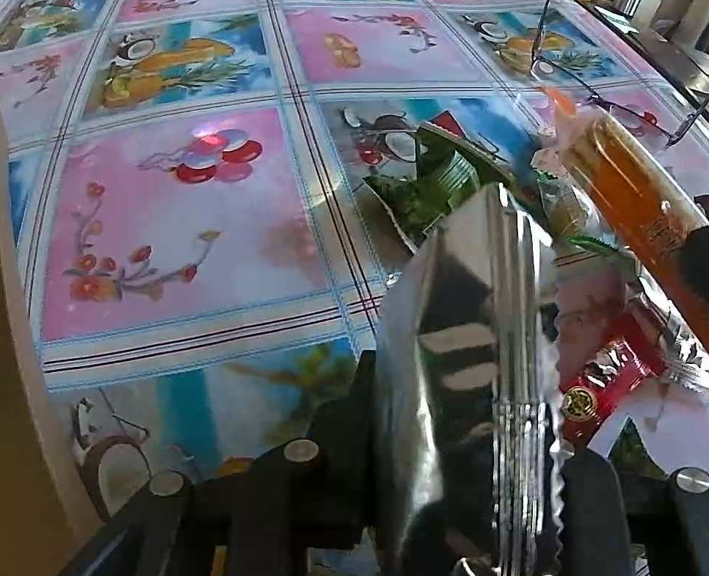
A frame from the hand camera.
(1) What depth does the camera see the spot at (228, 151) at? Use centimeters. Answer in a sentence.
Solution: The photo places the spot at (228, 151) at a depth of 22.0 cm.
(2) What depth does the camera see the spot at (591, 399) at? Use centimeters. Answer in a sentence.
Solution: The photo places the spot at (591, 399) at a depth of 14.7 cm.
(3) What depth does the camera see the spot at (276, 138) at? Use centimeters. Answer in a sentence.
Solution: The photo places the spot at (276, 138) at a depth of 22.8 cm.
